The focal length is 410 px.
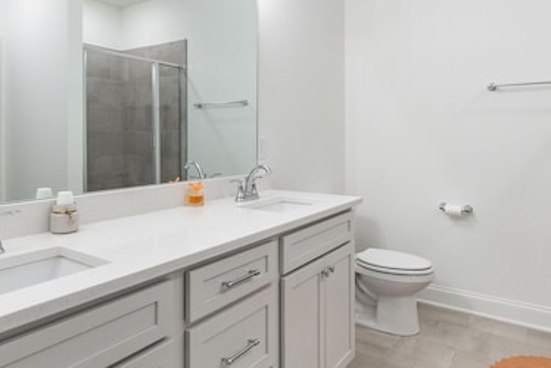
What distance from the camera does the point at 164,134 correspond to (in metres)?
1.70

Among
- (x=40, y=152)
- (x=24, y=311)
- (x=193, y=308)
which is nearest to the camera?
(x=24, y=311)

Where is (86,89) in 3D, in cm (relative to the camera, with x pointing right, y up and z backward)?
(-66, 33, -139)

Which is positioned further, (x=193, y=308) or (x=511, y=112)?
(x=511, y=112)

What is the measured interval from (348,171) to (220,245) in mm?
2093

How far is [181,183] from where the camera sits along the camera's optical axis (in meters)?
1.78

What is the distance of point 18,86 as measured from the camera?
1.20 metres

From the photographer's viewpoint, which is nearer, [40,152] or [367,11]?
[40,152]

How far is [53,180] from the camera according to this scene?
132cm

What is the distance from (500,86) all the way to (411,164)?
719mm

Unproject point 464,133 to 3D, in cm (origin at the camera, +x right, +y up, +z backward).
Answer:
(120, 33, -264)

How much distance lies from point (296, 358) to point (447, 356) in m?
1.08

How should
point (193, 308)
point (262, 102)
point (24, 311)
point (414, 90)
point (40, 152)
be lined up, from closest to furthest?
point (24, 311) → point (193, 308) → point (40, 152) → point (262, 102) → point (414, 90)

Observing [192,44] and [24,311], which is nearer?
[24,311]

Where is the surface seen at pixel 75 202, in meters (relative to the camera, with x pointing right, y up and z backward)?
(-0.66, -0.06, -1.36)

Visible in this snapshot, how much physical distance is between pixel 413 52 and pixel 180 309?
7.88 ft

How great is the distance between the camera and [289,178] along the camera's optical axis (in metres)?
2.45

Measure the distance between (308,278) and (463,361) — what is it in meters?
1.13

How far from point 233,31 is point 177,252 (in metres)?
1.33

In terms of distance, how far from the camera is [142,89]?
160 cm

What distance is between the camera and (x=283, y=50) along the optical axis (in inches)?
92.0

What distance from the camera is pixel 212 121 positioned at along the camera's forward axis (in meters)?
1.93

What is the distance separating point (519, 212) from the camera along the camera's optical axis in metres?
2.54
